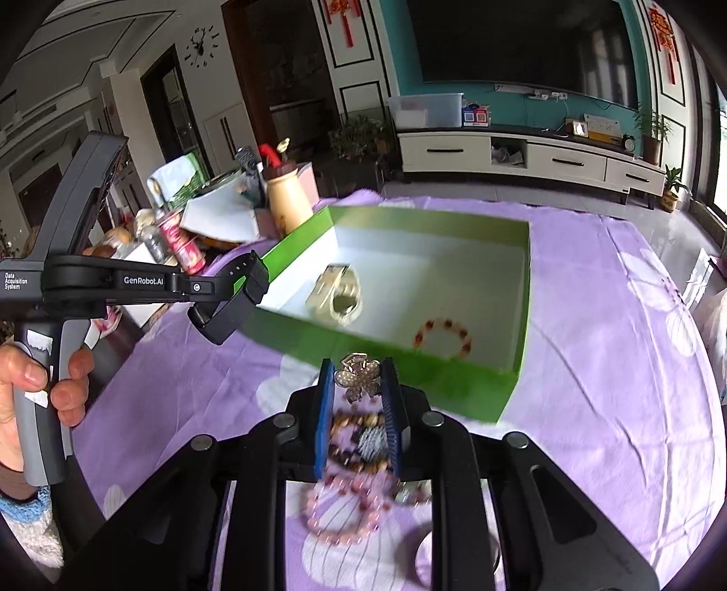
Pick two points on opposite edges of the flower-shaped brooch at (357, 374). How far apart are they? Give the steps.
True size: about 2.3 cm
Endpoints: (357, 352), (357, 401)
Size in pixels = 401 - 352 = 49 px
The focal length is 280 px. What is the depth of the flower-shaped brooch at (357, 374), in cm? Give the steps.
Distance from the camera = focal length * true size / size in pixels = 280 * 2.3 / 49 = 13.1 cm
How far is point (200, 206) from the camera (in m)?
0.500
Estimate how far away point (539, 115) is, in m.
1.345
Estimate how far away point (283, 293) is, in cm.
34.7
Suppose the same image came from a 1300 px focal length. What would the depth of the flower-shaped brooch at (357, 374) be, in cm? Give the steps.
Distance from the camera = focal length * true size / size in pixels = 1300 * 2.3 / 49 = 61.0 cm
